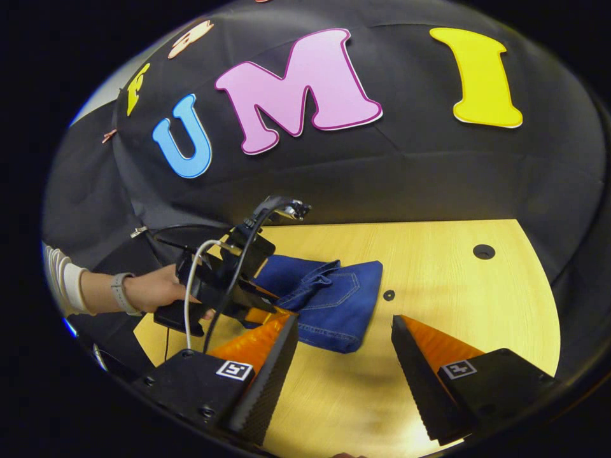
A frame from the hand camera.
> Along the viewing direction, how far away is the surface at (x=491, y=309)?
Depth: 0.205 meters.
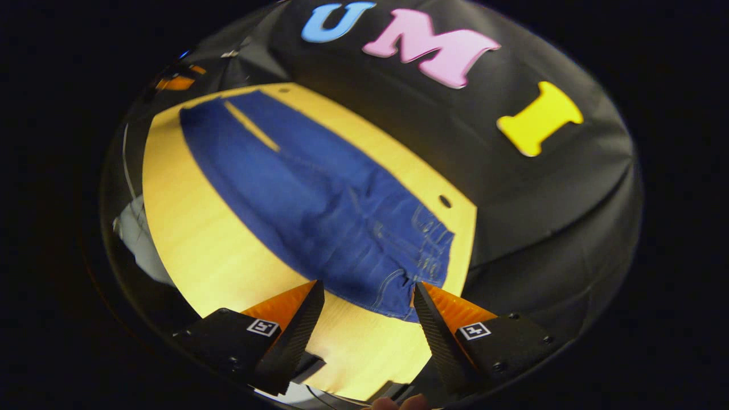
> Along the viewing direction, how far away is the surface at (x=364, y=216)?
Depth: 0.344 meters.
